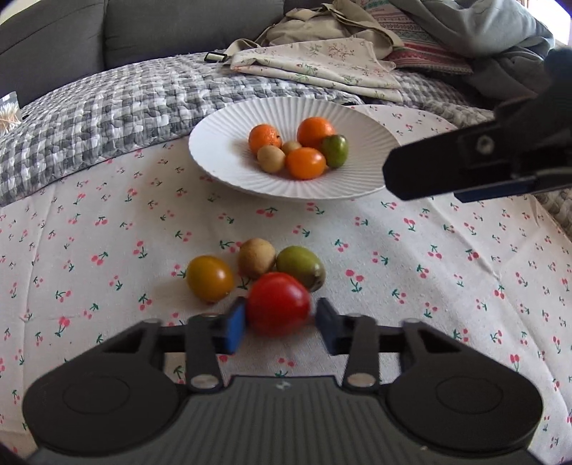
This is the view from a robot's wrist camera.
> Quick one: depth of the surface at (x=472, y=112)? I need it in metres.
0.352 metres or so.
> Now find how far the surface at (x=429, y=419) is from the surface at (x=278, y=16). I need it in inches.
I'd say 36.9 inches.
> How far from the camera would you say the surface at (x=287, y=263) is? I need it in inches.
Its depth is about 6.8 inches.
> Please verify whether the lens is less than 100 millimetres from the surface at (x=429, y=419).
yep
